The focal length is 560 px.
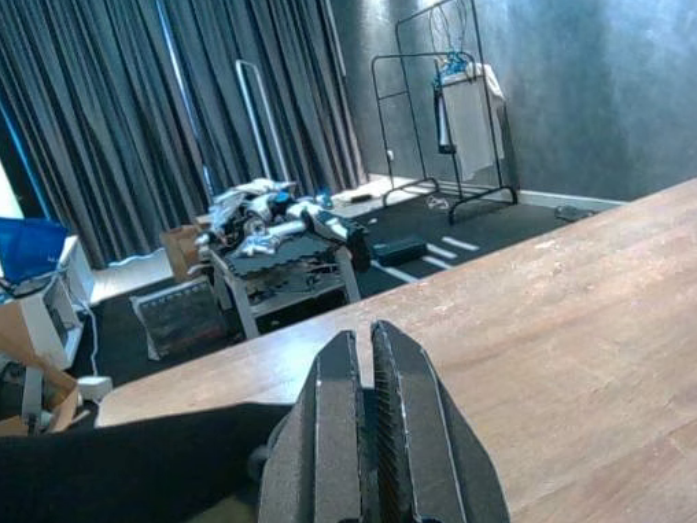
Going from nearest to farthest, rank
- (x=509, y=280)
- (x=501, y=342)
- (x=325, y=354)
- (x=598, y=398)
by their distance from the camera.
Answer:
(x=325, y=354) → (x=598, y=398) → (x=501, y=342) → (x=509, y=280)

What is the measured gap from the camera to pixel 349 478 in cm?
7.1

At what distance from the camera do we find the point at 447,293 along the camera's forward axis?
0.702 meters

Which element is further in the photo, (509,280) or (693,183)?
(693,183)

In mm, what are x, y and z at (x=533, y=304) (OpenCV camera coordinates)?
(201, 47, 619)

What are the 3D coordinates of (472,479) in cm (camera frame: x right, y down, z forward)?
(1.6, 2.8, 7.1)

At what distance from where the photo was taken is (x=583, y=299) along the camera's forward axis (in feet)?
1.978

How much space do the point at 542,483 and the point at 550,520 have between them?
0.032 metres

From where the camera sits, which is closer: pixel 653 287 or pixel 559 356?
pixel 559 356

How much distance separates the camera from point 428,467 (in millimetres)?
71

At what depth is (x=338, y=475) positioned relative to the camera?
7.1 cm

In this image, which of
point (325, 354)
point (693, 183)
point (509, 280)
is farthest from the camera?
point (693, 183)

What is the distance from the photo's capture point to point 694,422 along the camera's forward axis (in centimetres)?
38.7

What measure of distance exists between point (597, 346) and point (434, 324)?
0.174 meters

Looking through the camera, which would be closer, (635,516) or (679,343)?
(635,516)

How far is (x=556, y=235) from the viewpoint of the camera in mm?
816

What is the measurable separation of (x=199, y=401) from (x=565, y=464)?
1.188ft

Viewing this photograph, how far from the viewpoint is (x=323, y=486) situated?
0.227 ft

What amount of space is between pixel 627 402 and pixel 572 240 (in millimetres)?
394

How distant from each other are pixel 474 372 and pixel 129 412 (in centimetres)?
36.4

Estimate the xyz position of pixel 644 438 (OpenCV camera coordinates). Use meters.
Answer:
(0.198, 0.119, 0.381)

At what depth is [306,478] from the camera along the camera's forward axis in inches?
2.78
